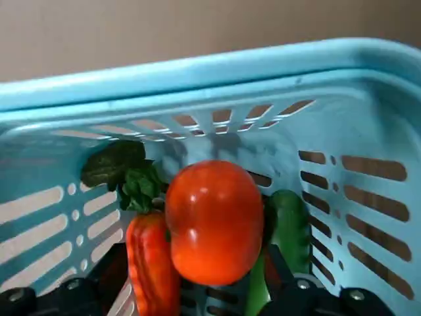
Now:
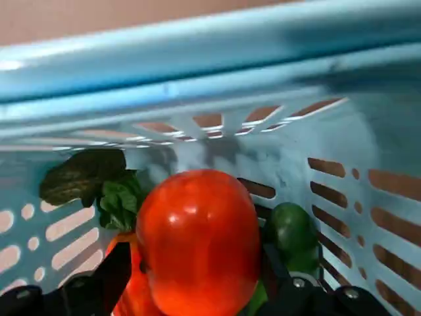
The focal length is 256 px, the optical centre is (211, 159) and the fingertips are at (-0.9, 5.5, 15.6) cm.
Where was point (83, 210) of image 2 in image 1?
[108, 194]
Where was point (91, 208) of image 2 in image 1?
[114, 193]
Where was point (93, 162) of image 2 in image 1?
[119, 152]
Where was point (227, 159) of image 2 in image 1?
[230, 152]
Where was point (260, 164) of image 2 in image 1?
[258, 157]
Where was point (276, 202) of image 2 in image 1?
[272, 190]
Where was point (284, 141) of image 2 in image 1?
[278, 137]
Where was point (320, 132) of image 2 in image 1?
[305, 128]
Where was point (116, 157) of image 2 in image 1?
[137, 149]
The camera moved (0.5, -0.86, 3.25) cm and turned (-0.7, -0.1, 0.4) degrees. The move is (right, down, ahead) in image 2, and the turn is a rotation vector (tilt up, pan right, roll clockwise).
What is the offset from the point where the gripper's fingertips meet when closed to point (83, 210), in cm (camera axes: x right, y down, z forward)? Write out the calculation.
In image 1: (108, 194)
Lens distortion: small
With the camera's turn undone = (108, 194) rotated by (0.7, 0.1, -0.4) degrees = (109, 192)
Shift in x = 109 - 83 = 26 px
Pixels from centre = 109 - 211 = -102 px
Depth = (focal length * move right - pixels from centre * move ahead) / shift = (256 * 0.5 - (-102) * 3.25) / 26 = (128 - (-331.5)) / 26 = 459.5 / 26 = 17.7 cm
Right of the camera = (x - centre x) * depth / focal length = (83 - 211) * 17.7 / 256 = -8.8 cm
Down from the camera = (y - centre y) * depth / focal length = (210 - 159) * 17.7 / 256 = 3.5 cm
From the fingertips = (right, down, depth) - fingertips = (-8.8, 3.5, 17.7) - (-0.9, 5.5, 15.6) = (-7.9, -2.0, 2.1) cm
Is that point where the fingertips would close? no
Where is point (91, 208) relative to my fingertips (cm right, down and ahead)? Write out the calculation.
In image 1: (114, 193)
Lens distortion: small
With the camera's turn undone = (114, 193) rotated by (0.7, 0.1, -0.4) degrees = (115, 190)
Shift in x = 115 - 91 = 24 px
Pixels from centre = 115 - 211 = -96 px
Depth = (focal length * move right - pixels from centre * move ahead) / shift = (256 * 0.5 - (-96) * 3.25) / 24 = (128 - (-312)) / 24 = 440 / 24 = 18.3 cm
Right of the camera = (x - centre x) * depth / focal length = (91 - 211) * 18.3 / 256 = -8.6 cm
Down from the camera = (y - centre y) * depth / focal length = (208 - 159) * 18.3 / 256 = 3.5 cm
From the fingertips = (right, down, depth) - fingertips = (-8.6, 3.5, 18.3) - (-0.9, 5.5, 15.6) = (-7.7, -2.0, 2.7) cm
Is that point where the fingertips would close? no
